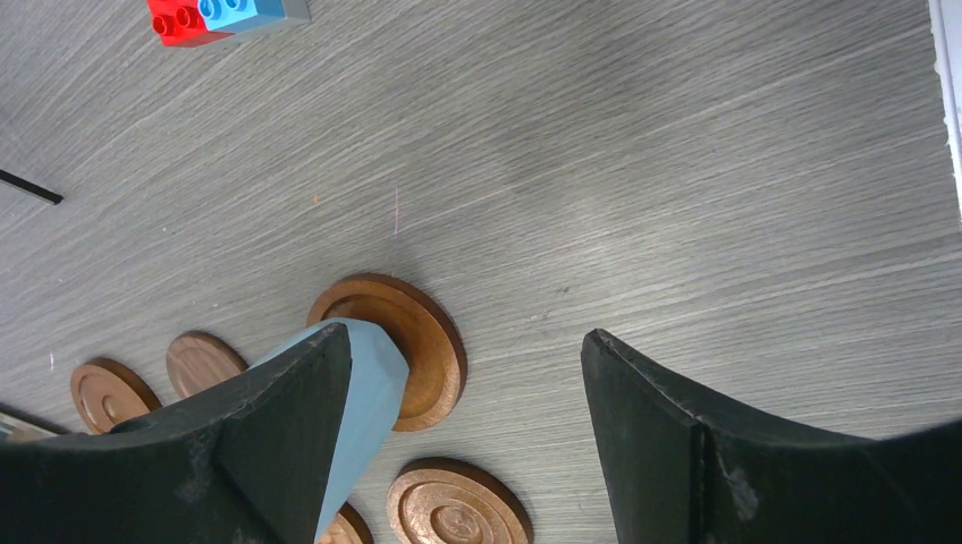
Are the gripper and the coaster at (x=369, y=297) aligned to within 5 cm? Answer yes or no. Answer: no
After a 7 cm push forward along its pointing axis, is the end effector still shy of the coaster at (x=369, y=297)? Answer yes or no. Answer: yes
